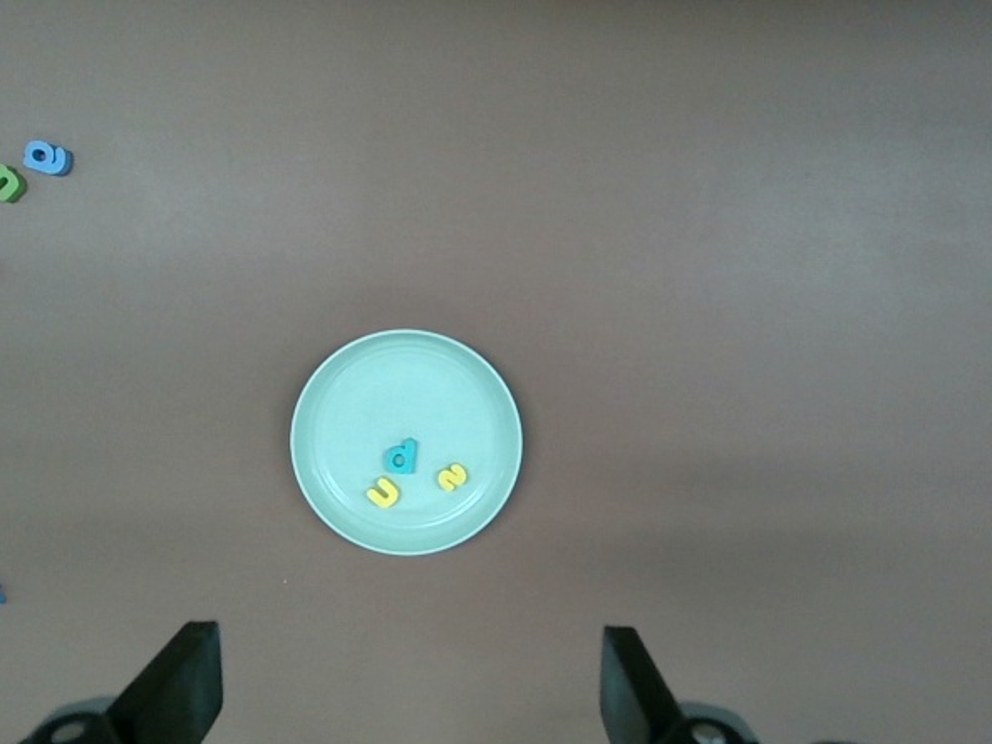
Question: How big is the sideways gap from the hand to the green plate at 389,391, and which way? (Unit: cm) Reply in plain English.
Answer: The lateral move that lines the hand up with the green plate at 389,391 is 4.7 cm left.

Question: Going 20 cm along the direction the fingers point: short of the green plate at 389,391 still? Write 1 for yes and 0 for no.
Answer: 1

